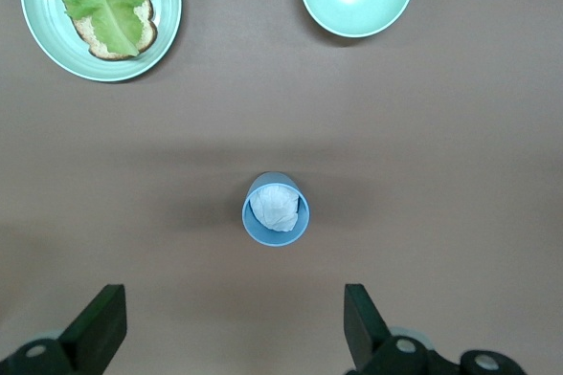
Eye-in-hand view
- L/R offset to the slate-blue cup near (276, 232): right by 0.03 meters
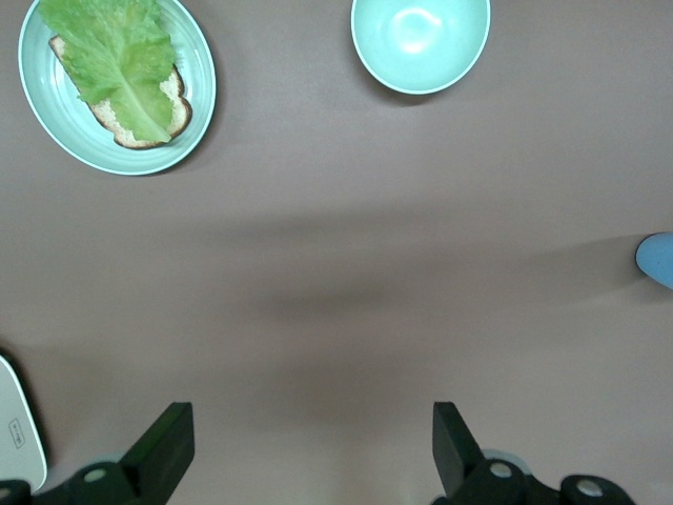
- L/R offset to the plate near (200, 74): left by 0.14 meters
